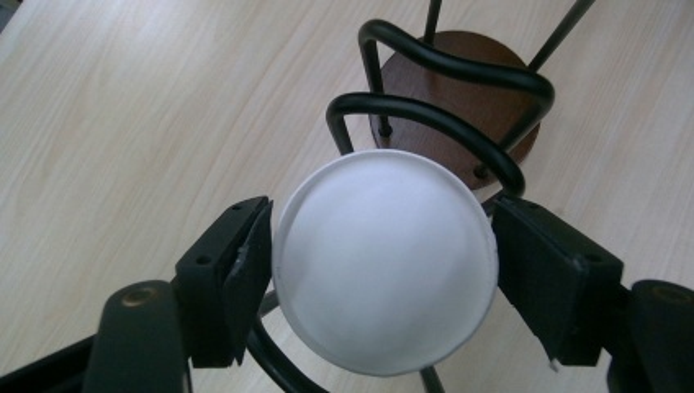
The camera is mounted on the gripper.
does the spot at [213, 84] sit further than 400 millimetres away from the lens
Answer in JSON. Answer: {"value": false}
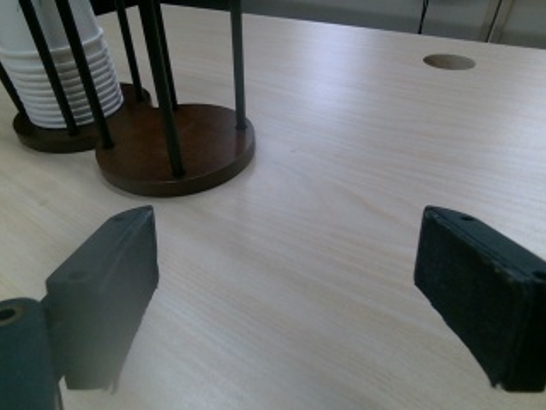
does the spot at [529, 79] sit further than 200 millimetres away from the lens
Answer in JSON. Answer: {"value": true}
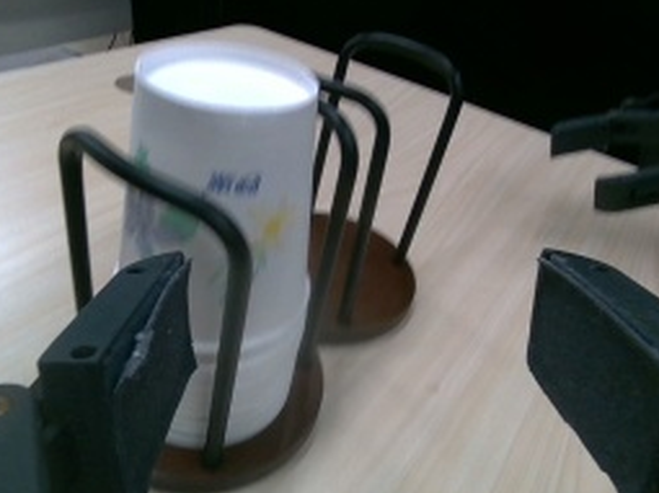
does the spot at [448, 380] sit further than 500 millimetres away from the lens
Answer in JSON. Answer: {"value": false}
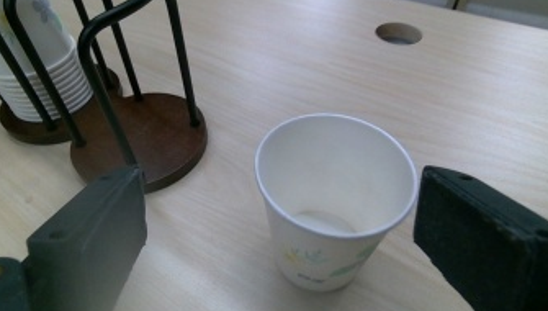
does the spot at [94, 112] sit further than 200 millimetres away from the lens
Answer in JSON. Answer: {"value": true}
